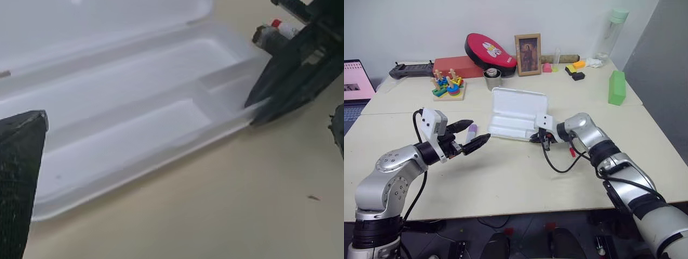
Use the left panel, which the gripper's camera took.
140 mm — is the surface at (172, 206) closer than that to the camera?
Nope.
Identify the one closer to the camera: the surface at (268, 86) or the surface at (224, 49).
The surface at (268, 86).
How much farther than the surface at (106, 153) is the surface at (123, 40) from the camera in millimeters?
61 mm.
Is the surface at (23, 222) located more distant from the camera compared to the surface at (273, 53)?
Nope.
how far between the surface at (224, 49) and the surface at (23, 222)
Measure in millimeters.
299 mm.
